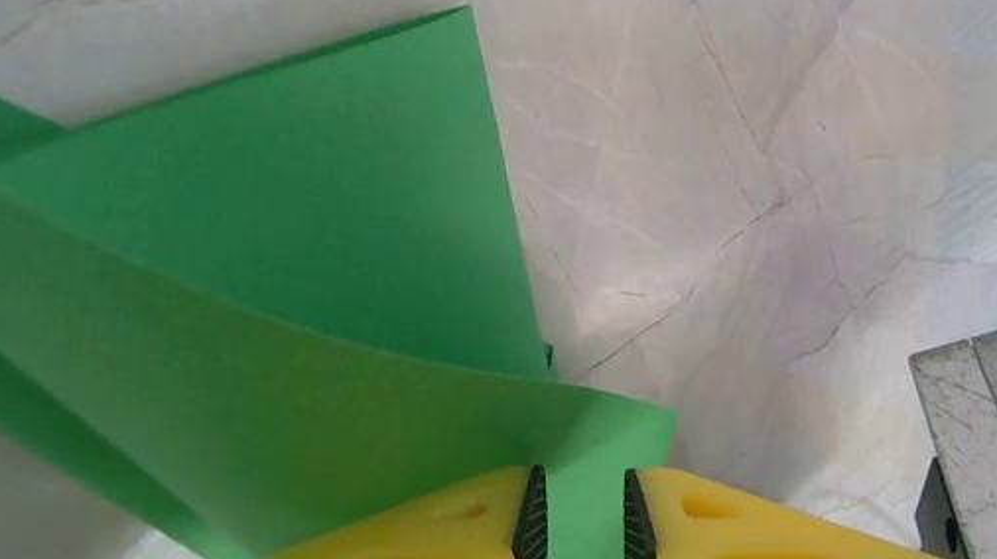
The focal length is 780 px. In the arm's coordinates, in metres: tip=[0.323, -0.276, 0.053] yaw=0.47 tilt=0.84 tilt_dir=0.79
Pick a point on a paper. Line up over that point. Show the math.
Paper: at (188, 272)
Spot straight below the gripper: (471, 446)
Offset right in the picture ≈ -0.031 m
Offset up in the picture ≈ 0.030 m
Picture right, in the arm's axes = (cos(yaw), sin(yaw)) = (cos(0.47), sin(0.47)) = (0.892, 0.453)
Picture up, in the arm's axes = (-sin(yaw), cos(yaw)) = (-0.453, 0.892)
Move = offset right × picture right + offset up × picture up = -0.031 × (0.892, 0.453) + 0.030 × (-0.453, 0.892) = (-0.041, 0.013) m
Goal = tip + move = (0.323, -0.276) + (-0.041, 0.013) = (0.282, -0.263) m
Length of the move = √((-0.041)² + 0.013²) = 0.043 m
Lined up to begin with (within 0.02 m)? 0.043 ≥ 0.02, so no
